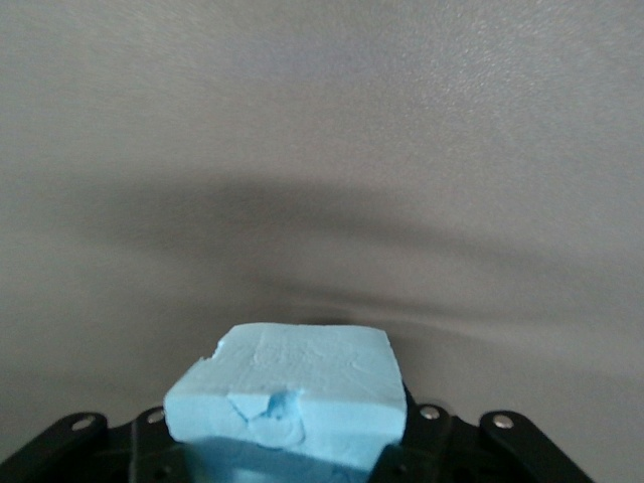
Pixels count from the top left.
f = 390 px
Please report the distance between the lens and the spot at 14,300. (Unit: inches)
Answer:
7.8
Which is at a greater distance from the camera, the spot at 258,278 or the spot at 111,421?
Answer:
spot at 111,421
Is the spot at 150,379 more than 5 inches from where the picture was taken? Yes or no?
Answer:
Yes.
What distance separates the spot at 185,77 from the camera in inches?
Answer:
6.4
Determine whether the spot at 391,191 is positioned at a distance of less than 9.1 inches from the camera. Yes or no?
Answer:
Yes.
Estimate the distance that separates the spot at 111,421 and the spot at 391,191. (Unit: inches)
Answer:
7.6
